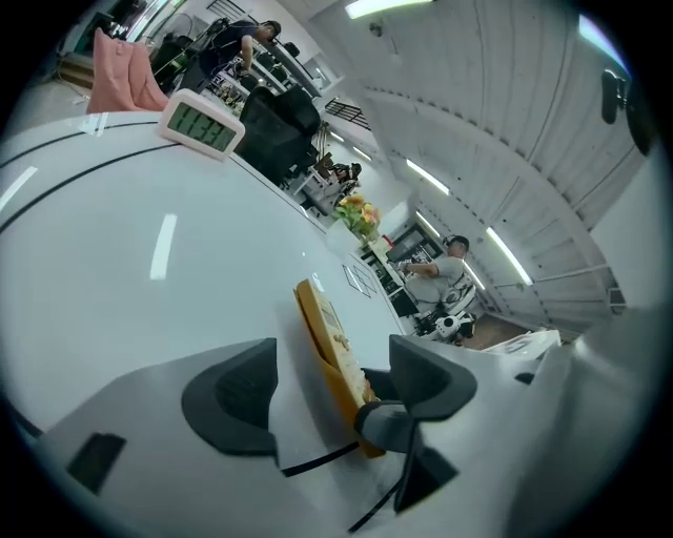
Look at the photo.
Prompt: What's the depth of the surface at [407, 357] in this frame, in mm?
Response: 69 millimeters.

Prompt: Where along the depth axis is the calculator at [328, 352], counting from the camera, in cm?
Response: 10.2 centimeters.

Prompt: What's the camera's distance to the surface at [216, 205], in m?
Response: 0.159 meters.

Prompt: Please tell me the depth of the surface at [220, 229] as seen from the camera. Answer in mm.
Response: 146 millimeters.

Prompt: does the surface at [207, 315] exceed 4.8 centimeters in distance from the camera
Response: Yes.

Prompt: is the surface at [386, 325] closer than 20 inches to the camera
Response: Yes.

